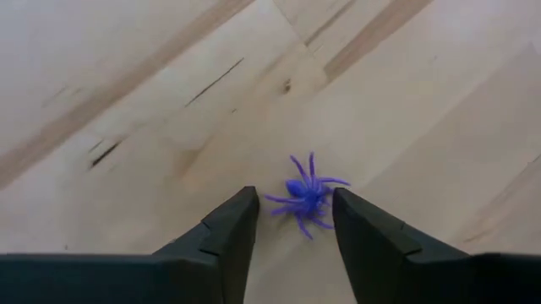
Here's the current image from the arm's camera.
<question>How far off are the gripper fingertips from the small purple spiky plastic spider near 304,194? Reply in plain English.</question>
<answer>The straight-line distance between the gripper tips and the small purple spiky plastic spider near 304,194 is 4 millimeters.</answer>
